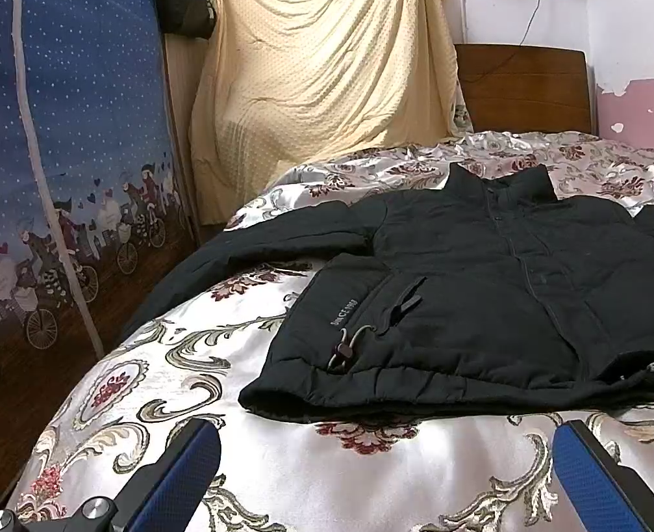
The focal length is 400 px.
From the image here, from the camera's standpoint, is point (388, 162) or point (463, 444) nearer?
point (463, 444)

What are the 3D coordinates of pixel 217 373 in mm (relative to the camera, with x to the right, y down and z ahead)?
(-86, 80, 290)

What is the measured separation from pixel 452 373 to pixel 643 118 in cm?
180.8

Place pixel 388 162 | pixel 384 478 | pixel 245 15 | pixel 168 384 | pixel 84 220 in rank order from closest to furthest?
pixel 384 478, pixel 168 384, pixel 84 220, pixel 388 162, pixel 245 15

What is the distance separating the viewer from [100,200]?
3.162ft

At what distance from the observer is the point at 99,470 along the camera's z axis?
177 mm

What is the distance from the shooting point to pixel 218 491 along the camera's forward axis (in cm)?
16.1

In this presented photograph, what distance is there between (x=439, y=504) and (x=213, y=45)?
187.2 centimetres

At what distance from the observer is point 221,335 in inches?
14.28

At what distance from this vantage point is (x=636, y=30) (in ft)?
3.765

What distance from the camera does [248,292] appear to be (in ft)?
1.450

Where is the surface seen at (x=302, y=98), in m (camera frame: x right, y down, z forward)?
(-0.117, -0.683, 1.537)

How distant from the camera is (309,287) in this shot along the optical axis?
0.416 metres

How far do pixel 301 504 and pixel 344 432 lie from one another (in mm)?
53

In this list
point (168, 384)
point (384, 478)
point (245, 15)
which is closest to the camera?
point (384, 478)

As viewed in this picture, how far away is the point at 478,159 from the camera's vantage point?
1.344 meters

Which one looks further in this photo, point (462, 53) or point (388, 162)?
point (462, 53)

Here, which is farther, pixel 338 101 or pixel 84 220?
pixel 338 101

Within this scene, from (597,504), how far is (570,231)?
591 mm

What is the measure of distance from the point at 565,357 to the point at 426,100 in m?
1.710

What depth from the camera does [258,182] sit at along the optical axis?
154.5cm

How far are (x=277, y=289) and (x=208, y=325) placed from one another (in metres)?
0.092

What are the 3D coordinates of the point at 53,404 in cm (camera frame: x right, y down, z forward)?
(-65.5, 29.1, 73.4)
